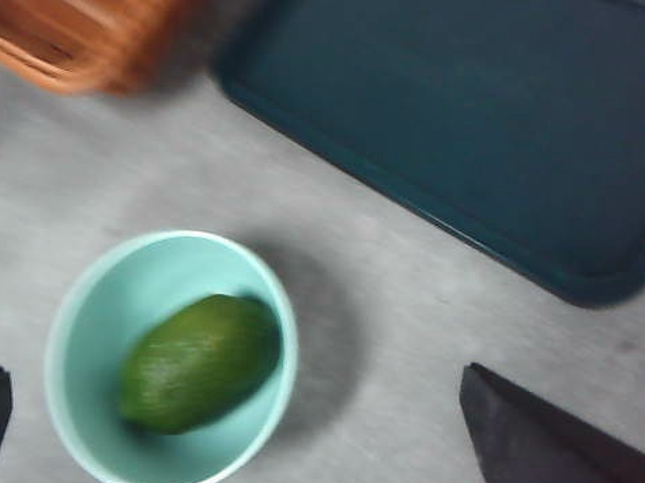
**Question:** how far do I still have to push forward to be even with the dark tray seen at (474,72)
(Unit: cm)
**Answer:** 24.1 centimetres.

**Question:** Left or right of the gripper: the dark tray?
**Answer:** Right.

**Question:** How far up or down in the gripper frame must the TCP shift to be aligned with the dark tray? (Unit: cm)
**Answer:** 3.4 centimetres up.

